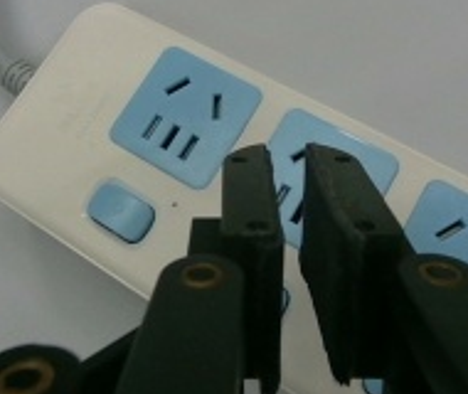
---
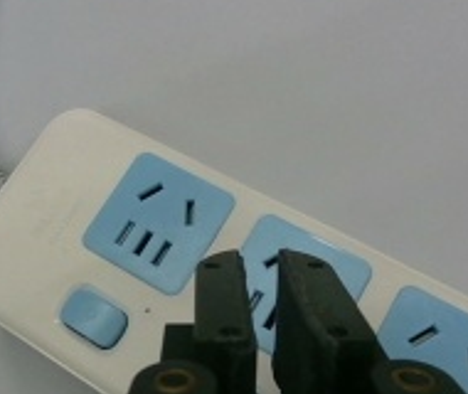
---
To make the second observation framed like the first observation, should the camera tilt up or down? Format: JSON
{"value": "down"}
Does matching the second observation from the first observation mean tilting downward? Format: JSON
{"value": "no"}
